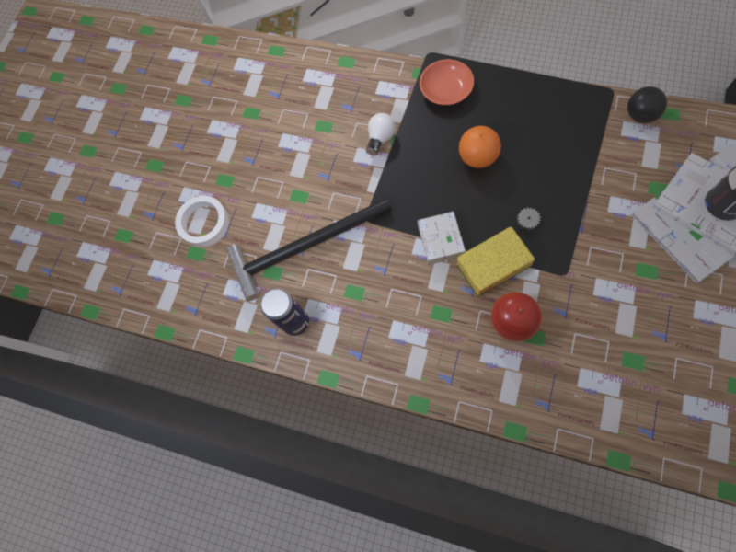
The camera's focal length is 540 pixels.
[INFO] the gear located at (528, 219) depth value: 99 cm
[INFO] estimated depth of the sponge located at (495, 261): 94 cm
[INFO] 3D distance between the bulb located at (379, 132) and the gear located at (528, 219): 33 cm
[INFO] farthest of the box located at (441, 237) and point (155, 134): point (155, 134)
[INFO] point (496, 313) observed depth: 90 cm
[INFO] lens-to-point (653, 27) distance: 214 cm
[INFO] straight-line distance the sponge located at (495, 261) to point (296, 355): 39 cm
